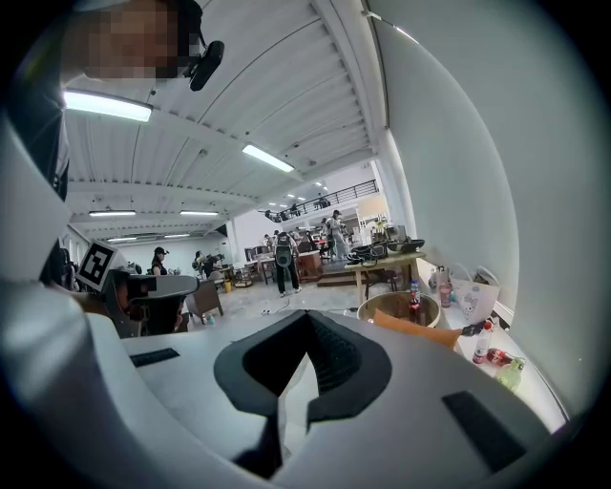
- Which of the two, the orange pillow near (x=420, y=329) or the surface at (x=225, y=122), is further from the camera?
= surface at (x=225, y=122)
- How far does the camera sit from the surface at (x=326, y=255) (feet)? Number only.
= 14.9
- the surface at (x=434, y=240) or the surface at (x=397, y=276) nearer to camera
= surface at (x=434, y=240)
